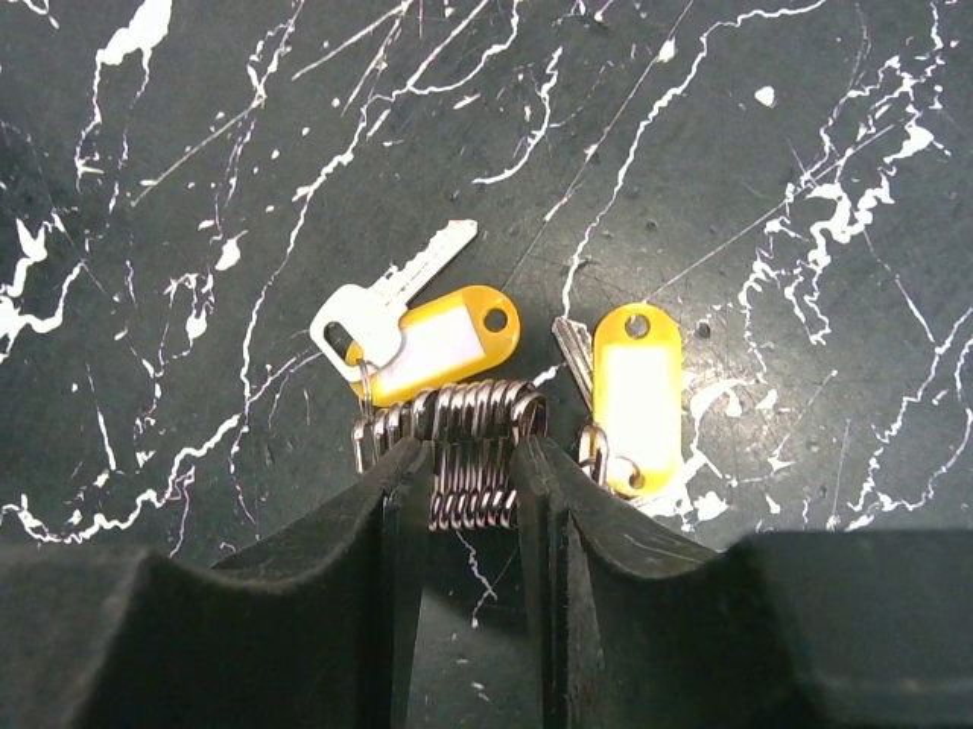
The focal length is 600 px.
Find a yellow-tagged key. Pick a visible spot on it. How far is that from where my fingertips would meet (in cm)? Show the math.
Where the fingertips would meet: at (454, 437), depth ≈ 14.9 cm
Yellow-tagged key: at (464, 333), depth ≈ 15.7 cm
Ahead = object depth − fingertip depth = 15.7 − 14.9 = 0.8 cm
Right of the fingertips ≈ 0.2 cm
Down from the fingertips ≈ -2.6 cm
Total distance = √(ahead² + right² + down²) = √(0.8² + 0.2² + (-2.6)²) = 2.7 cm
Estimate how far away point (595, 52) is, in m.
0.15
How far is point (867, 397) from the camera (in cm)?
14.7
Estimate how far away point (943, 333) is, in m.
0.14
